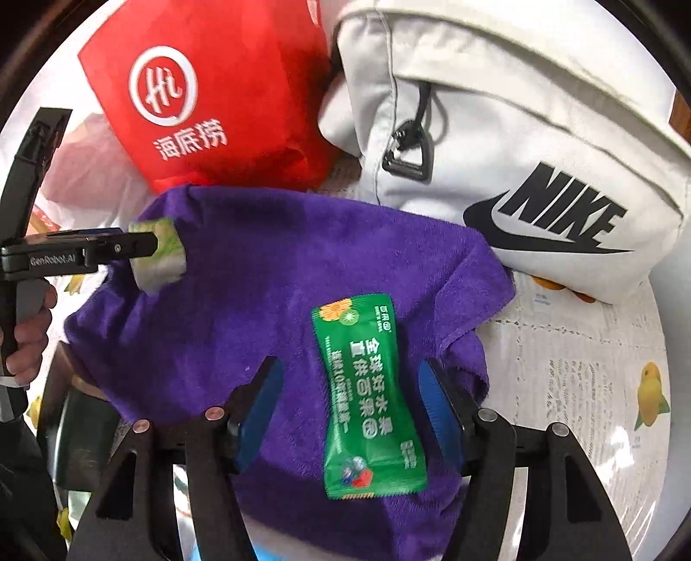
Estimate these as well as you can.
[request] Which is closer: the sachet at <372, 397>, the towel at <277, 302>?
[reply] the sachet
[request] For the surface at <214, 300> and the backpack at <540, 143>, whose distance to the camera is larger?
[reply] the surface at <214, 300>
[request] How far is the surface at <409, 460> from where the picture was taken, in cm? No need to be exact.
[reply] 12 centimetres
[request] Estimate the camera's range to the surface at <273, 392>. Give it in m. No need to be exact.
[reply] 0.10 metres
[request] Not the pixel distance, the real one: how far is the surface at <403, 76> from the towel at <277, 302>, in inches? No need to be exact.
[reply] 7 inches
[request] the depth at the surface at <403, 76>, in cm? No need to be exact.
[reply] 12 centimetres
